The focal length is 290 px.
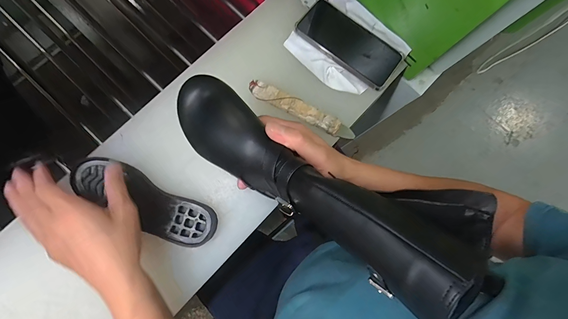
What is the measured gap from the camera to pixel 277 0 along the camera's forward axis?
47.5cm

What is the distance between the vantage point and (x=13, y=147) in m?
0.44

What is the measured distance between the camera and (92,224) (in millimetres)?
304

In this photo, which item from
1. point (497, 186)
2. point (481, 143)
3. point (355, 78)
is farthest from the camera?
point (497, 186)

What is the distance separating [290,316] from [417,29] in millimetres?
421

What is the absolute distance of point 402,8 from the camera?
1.327 ft

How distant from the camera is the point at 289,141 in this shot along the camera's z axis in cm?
30.7

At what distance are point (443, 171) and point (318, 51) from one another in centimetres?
119.0

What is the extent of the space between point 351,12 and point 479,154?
123.1cm

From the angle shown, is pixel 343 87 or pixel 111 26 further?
pixel 111 26

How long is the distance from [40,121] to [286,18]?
1.433 ft

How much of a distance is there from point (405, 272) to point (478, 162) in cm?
143.4

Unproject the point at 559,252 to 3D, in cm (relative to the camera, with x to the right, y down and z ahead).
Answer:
(25.0, 8.5, 26.6)

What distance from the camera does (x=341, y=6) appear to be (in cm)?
45.9

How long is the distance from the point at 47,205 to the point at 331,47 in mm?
497

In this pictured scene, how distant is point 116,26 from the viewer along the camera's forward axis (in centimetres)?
71.9

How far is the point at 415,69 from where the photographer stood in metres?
0.47

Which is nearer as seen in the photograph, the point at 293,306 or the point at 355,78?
the point at 293,306

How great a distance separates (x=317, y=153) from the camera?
0.32m

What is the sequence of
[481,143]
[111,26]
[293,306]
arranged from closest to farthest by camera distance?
[293,306], [111,26], [481,143]

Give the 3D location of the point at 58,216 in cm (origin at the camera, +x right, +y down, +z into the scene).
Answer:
(-23.5, 5.9, 30.5)

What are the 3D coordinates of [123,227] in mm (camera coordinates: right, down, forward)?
(-176, 74, 321)
